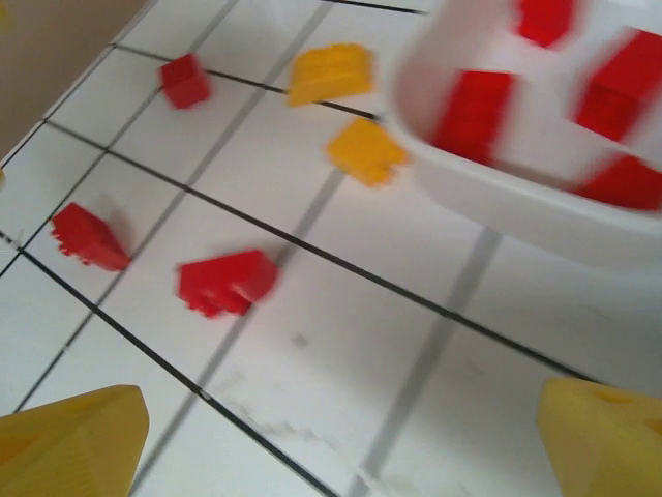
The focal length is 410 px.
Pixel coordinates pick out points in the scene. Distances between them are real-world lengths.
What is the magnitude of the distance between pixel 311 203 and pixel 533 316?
139 millimetres

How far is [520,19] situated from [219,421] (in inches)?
11.62

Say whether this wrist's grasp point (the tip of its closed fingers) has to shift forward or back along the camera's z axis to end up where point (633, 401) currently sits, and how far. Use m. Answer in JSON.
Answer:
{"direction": "back", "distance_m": 0.018}

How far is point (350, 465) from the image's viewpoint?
0.613 ft

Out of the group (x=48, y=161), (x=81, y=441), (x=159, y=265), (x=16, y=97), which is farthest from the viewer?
(x=16, y=97)

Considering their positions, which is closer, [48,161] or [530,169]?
[530,169]

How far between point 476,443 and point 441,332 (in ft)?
0.167

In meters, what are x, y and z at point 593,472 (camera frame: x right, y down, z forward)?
(0.048, 0.040, 0.074)

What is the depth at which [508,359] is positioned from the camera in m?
0.188

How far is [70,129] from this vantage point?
1.176 ft

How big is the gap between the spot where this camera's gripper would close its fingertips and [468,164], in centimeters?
11.0

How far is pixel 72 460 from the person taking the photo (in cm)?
6.9

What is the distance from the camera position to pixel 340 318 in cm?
21.8

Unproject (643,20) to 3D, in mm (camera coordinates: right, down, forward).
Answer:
(187, -139, 243)

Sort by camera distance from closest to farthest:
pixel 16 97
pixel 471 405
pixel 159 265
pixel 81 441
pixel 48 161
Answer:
pixel 81 441 → pixel 471 405 → pixel 159 265 → pixel 48 161 → pixel 16 97

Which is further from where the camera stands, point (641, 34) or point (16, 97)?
point (16, 97)

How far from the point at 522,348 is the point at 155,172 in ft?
0.889

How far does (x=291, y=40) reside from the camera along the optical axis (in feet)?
1.080

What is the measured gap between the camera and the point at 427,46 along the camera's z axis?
0.688 feet

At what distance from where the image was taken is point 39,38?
0.408 metres

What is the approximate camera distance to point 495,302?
200 mm

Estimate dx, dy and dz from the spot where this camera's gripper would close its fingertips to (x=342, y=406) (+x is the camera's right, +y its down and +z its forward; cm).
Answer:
(0.4, 4.0, 10.6)

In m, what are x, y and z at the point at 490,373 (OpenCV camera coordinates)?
(0.074, 0.055, 0.187)

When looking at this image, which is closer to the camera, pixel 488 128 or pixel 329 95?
pixel 488 128

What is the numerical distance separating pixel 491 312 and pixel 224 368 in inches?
5.63

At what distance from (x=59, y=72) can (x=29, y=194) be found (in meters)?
0.169

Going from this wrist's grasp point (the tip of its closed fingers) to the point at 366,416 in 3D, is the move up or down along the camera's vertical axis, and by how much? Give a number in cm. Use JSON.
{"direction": "down", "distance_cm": 4.3}
